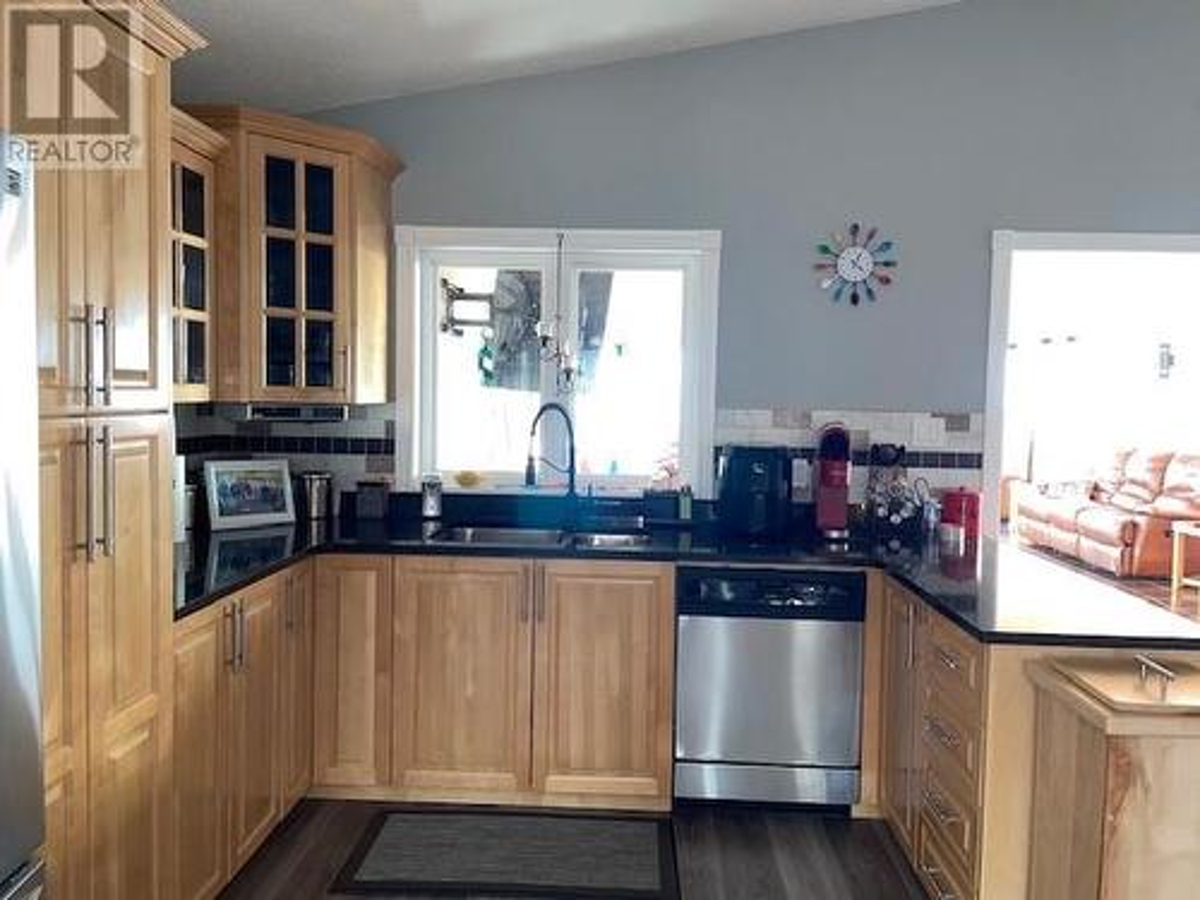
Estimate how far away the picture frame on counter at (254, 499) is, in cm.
343.9
